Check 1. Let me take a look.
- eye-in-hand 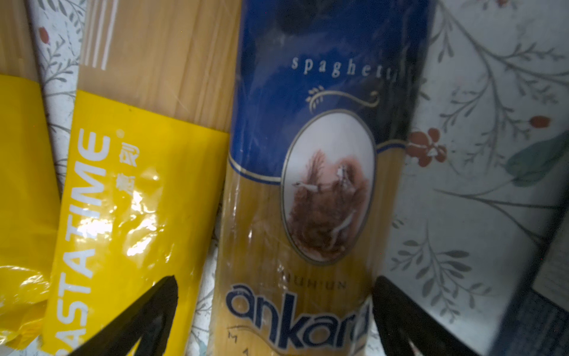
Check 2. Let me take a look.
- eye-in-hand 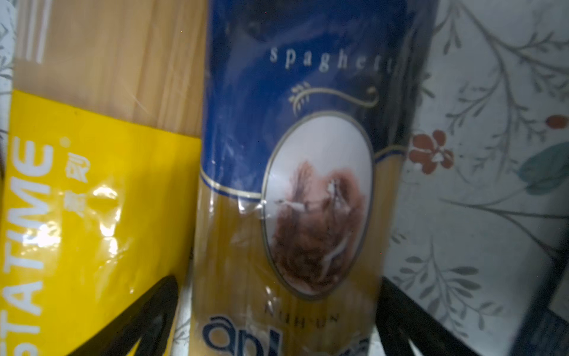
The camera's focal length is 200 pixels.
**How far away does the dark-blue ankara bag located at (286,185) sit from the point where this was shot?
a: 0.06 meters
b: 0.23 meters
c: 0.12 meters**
a: 0.06 meters

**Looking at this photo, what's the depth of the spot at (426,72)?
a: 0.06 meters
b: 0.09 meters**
b: 0.09 meters

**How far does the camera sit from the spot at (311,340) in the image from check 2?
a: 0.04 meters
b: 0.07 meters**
b: 0.07 meters

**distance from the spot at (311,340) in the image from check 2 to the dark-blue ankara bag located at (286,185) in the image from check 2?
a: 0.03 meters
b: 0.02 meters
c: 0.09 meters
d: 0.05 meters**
d: 0.05 meters

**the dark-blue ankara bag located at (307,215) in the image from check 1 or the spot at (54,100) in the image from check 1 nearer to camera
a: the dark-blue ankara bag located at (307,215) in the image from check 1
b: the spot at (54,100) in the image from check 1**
a: the dark-blue ankara bag located at (307,215) in the image from check 1

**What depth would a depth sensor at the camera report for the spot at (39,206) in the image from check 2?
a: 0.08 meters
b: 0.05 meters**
a: 0.08 meters

